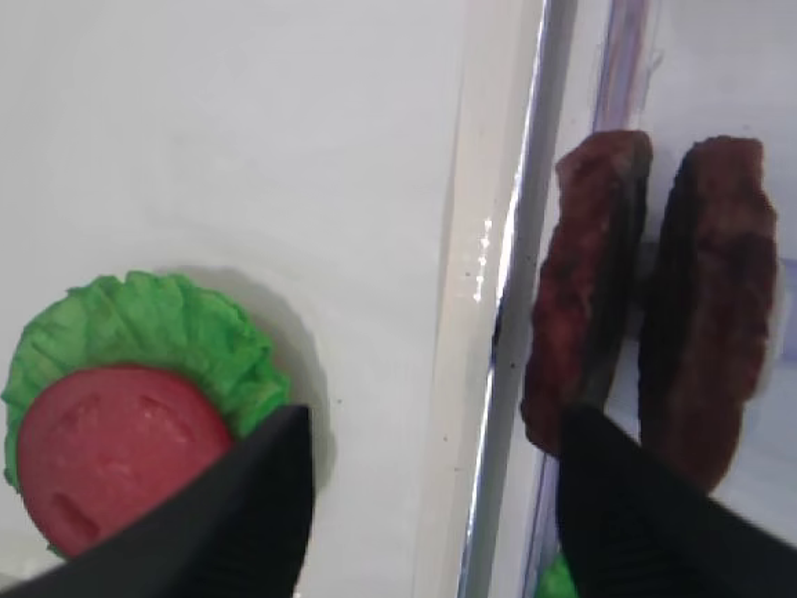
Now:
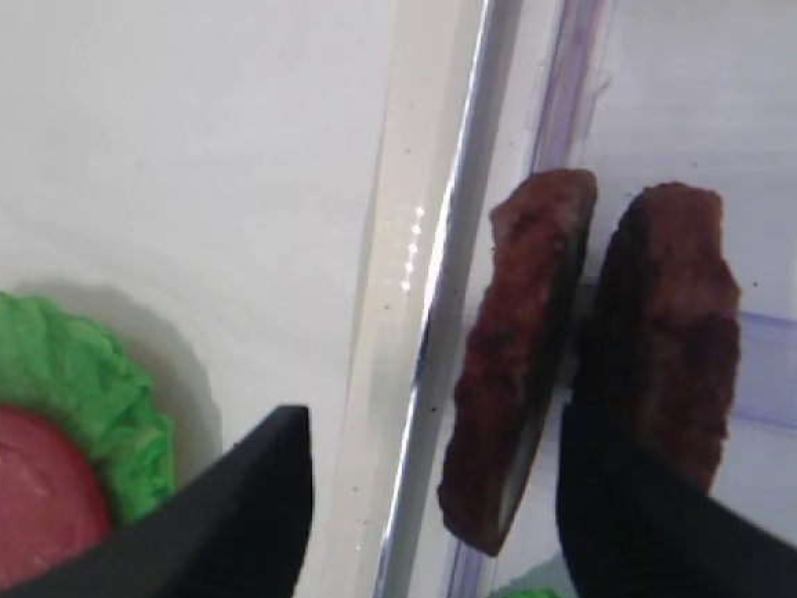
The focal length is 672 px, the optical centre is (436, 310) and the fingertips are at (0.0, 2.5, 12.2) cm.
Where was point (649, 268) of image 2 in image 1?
[697, 204]
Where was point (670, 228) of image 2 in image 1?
[715, 169]
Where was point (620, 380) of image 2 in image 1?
[676, 307]
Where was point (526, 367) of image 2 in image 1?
[592, 288]
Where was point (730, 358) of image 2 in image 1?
[768, 270]
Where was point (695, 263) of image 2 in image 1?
[736, 194]
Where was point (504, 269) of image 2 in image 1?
[569, 208]
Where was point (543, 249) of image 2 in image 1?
[602, 189]
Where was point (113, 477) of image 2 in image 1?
[240, 427]
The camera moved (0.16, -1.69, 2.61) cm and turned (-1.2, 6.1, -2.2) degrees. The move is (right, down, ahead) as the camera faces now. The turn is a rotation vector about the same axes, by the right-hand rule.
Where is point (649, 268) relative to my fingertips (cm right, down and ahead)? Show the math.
Same point in image 1: (697, 204)
Lens distortion: small
Corrected for the turn = (697, 204) rotated by (1.2, -6.1, 2.2) degrees = (622, 202)
Parallax in y = 202 − 268 = -66 px
Pixels from centre = 202 − 310 = -108 px
Depth = (focal length × move down − pixels from centre × move ahead) / parallax = (672 × (-1.69) − (-108) × 2.61) / (-66) = (-1135.68 − (-281.88)) / (-66) = -853.8 / (-66) = 12.9 cm
Right of the camera = (x − centre x) × depth / focal length = (649 − 436) × 12.9 / 672 = 4.1 cm
Down from the camera = (y − centre y) × depth / focal length = (268 − 310) × 12.9 / 672 = -0.8 cm
From the fingertips = (right, down, depth) − fingertips = (4.1, -0.8, 12.9) − (0.0, 2.5, 12.2) = (4.1, -3.3, 0.7) cm
Between the fingers? no
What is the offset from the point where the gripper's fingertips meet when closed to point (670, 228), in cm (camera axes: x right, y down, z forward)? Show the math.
Same point in image 1: (715, 169)
Lens distortion: small
Corrected for the turn = (715, 169) rotated by (1.2, -6.1, 2.2) degrees = (641, 169)
Parallax in y = 169 − 228 = -59 px
Pixels from centre = 169 − 310 = -141 px
Depth = (focal length × move down − pixels from centre × move ahead) / parallax = (672 × (-1.69) − (-141) × 2.61) / (-59) = (-1135.68 − (-368.01)) / (-59) = -767.67 / (-59) = 13.0 cm
Right of the camera = (x − centre x) × depth / focal length = (670 − 436) × 13.0 / 672 = 4.5 cm
Down from the camera = (y − centre y) × depth / focal length = (228 − 310) × 13.0 / 672 = -1.6 cm
From the fingertips = (right, down, depth) − fingertips = (4.5, -1.6, 13.0) − (0.0, 2.5, 12.2) = (4.5, -4.1, 0.8) cm
Between the fingers? no
